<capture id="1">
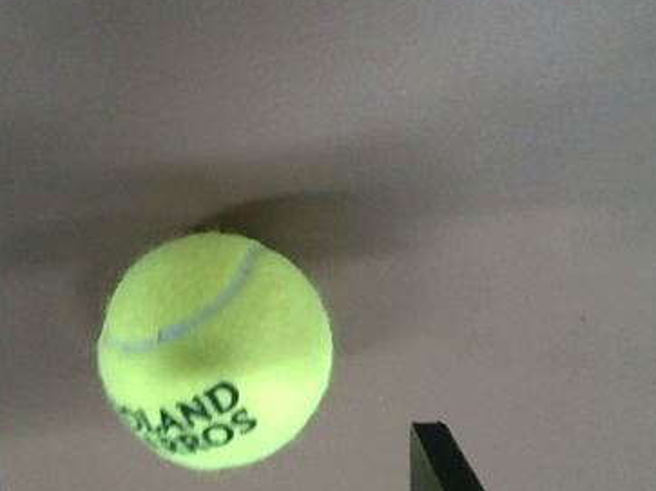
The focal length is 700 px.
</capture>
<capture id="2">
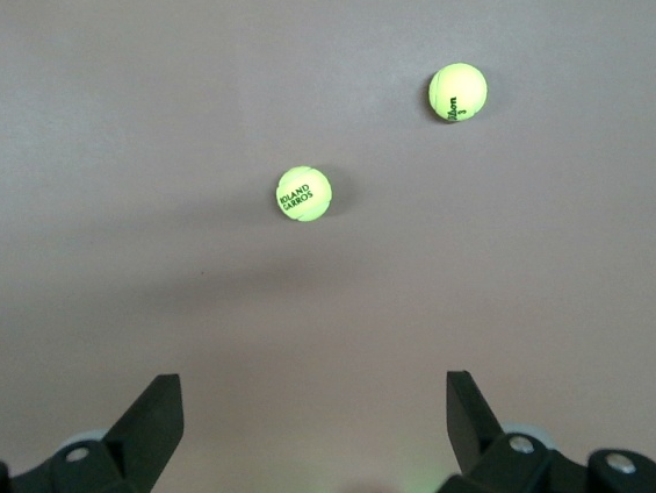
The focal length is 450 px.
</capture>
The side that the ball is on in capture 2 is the right.
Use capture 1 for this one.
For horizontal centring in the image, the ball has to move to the right.
